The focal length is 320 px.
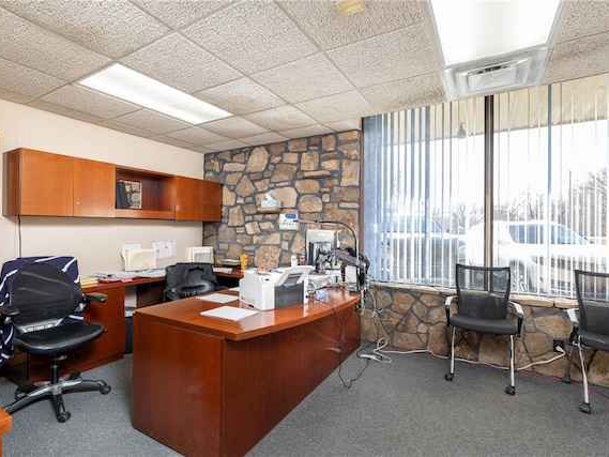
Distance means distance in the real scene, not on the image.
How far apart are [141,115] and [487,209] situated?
12.0ft

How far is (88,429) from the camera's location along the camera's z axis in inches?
81.4

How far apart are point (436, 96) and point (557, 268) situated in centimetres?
192

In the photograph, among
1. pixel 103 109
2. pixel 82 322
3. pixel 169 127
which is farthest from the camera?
pixel 169 127

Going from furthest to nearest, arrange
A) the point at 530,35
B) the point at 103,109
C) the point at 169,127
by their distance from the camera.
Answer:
the point at 169,127 → the point at 103,109 → the point at 530,35

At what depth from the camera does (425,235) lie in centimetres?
351

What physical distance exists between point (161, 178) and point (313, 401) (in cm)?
337

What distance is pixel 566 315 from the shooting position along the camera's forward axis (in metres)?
2.89

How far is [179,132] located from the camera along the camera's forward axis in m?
3.93

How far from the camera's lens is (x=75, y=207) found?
123 inches

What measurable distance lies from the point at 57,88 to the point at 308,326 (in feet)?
9.52

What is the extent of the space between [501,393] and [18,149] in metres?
4.58

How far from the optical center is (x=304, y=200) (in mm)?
4173

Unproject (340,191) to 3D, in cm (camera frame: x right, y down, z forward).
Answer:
(44, -45, 392)

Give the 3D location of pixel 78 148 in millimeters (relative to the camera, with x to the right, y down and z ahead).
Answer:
(-2465, -875, 3448)

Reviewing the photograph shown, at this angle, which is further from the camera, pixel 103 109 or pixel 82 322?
pixel 103 109

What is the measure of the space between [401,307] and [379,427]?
1568 millimetres

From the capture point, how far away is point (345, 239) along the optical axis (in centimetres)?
388

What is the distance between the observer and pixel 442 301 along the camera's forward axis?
3.35 meters

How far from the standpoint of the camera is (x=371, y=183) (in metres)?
3.80

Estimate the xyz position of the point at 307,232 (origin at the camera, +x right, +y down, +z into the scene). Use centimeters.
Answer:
(3, 5, 363)

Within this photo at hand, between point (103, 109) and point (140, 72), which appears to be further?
point (103, 109)

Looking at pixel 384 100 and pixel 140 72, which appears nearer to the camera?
pixel 140 72
